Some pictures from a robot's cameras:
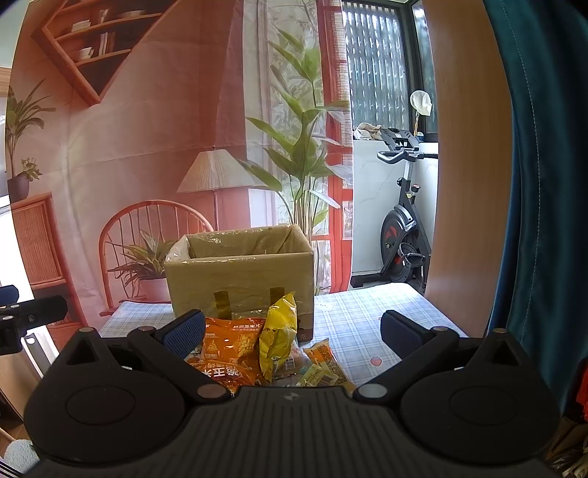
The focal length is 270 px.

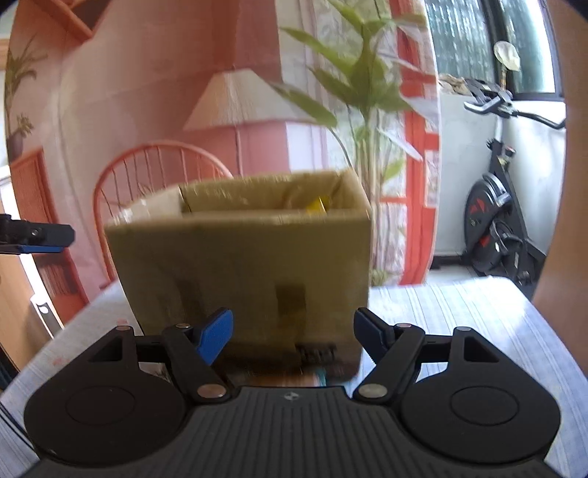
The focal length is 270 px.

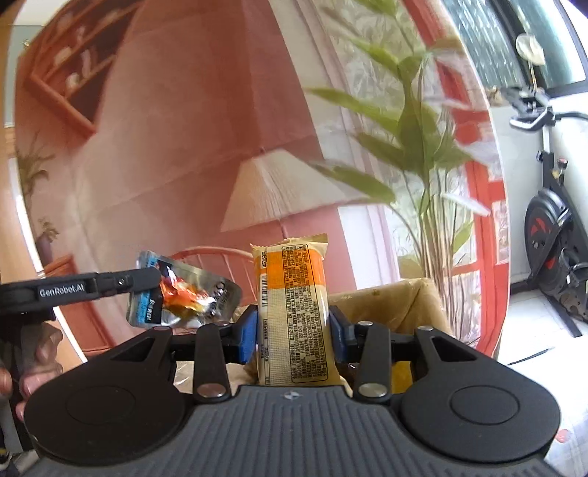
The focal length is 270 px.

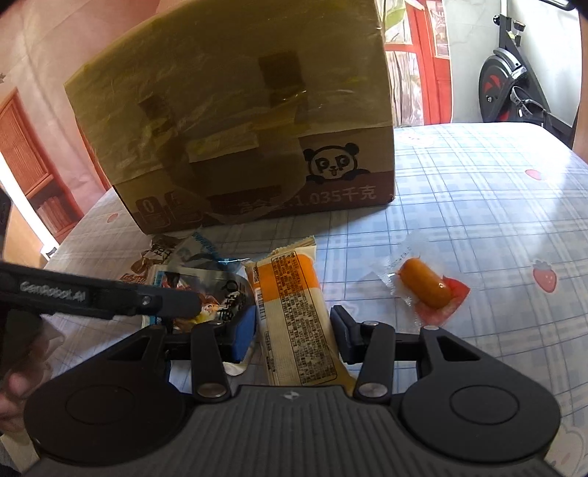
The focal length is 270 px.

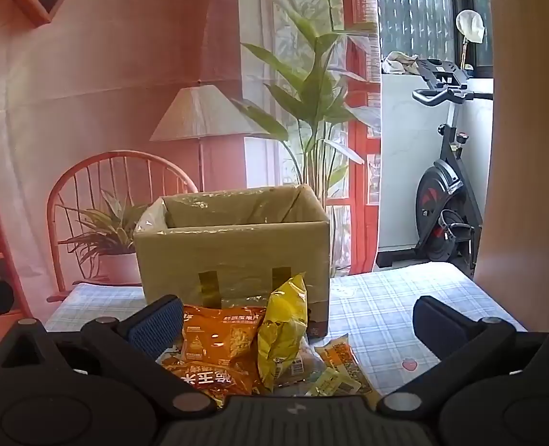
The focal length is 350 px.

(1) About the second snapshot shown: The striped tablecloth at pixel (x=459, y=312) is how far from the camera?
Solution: 392 millimetres
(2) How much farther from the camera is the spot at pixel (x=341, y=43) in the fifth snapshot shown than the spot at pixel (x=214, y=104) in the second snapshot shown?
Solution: 324 millimetres
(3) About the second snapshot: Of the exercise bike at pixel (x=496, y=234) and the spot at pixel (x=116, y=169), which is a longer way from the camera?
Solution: The exercise bike at pixel (x=496, y=234)
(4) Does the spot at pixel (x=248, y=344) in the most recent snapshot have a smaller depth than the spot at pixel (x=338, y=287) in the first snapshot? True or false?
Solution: True
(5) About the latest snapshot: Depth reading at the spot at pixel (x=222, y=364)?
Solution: 434 millimetres
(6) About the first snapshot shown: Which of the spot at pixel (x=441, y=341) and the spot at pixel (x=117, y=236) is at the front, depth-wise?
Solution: The spot at pixel (x=441, y=341)
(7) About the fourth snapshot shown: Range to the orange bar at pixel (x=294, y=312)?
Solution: 130 millimetres
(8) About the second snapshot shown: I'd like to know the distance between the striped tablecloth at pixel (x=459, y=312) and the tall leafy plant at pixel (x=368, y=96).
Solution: 487 millimetres
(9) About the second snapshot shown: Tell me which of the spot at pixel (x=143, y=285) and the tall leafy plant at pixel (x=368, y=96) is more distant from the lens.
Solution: The tall leafy plant at pixel (x=368, y=96)
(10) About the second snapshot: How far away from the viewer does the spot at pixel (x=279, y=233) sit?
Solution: 242 millimetres
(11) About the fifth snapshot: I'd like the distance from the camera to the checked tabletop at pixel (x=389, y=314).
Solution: 649 millimetres
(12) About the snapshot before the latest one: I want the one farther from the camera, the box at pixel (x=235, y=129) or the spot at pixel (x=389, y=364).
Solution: The box at pixel (x=235, y=129)
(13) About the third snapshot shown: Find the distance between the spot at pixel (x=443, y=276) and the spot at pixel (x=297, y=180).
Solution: 359 millimetres
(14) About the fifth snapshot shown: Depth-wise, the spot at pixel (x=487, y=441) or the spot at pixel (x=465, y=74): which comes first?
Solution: The spot at pixel (x=487, y=441)
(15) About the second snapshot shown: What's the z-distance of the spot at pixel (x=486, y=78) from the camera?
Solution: 1266 millimetres
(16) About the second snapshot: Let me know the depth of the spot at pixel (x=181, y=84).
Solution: 494 millimetres
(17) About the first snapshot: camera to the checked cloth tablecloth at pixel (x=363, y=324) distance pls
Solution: 647 millimetres
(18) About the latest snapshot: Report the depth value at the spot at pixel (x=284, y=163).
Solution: 911 millimetres
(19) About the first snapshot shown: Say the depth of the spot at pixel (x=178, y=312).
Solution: 538 millimetres
